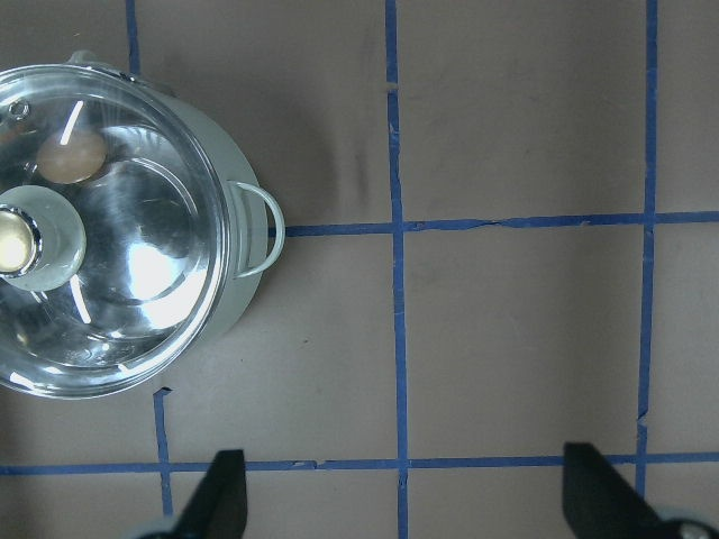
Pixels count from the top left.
Along the camera's viewing axis, the spot at (562, 42) is 47.0 centimeters out.
Along the camera's viewing axis, the spot at (337, 436) is 51.9 centimeters out.
Along the camera's viewing axis, the spot at (127, 156) is 44.6 centimeters out.
Along the camera's viewing axis, the spot at (353, 448) is 52.0 centimeters out.
Along the camera's viewing axis, the spot at (34, 200) is 32.8 centimeters out.
Along the camera's viewing axis, the spot at (208, 89) is 48.6 centimeters out.
The spot at (516, 61) has a depth from the camera of 47.4 centimeters.
